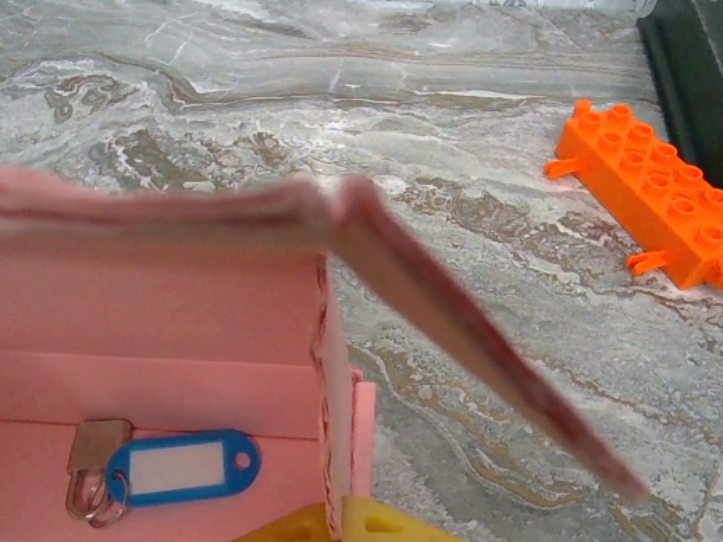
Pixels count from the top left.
- Which edge of the photo, left or right, is the orange toy brick located at (686, 224) farther from?
= left
- If the gripper were directly over the blue key tag located at (207, 464) but should be over the orange toy brick located at (686, 224), which way should it shift to correct the error, right or left?
= right
- If pixels are streamed from the bottom row upward, does the orange toy brick located at (686, 224) arrive after the blue key tag located at (207, 464)?
= yes
- Would turning the camera right reduce the error in centring the blue key tag located at (207, 464)?
= no
